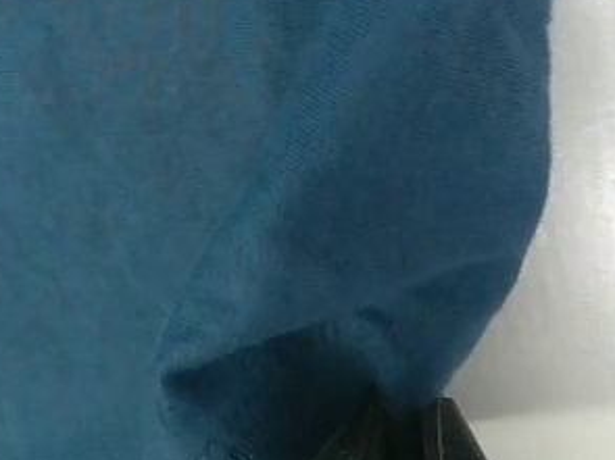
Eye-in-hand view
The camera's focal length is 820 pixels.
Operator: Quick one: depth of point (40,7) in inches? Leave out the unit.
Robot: 5.5
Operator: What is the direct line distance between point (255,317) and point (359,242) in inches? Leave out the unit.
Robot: 0.9
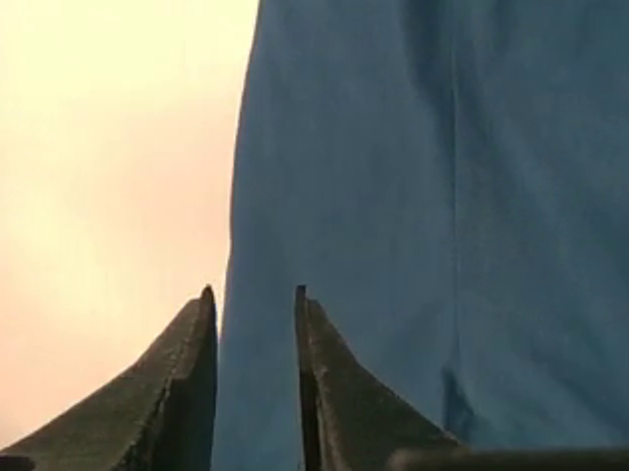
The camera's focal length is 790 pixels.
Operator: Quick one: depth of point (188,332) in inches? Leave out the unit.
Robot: 5.0
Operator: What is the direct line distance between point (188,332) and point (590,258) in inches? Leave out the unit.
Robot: 6.5
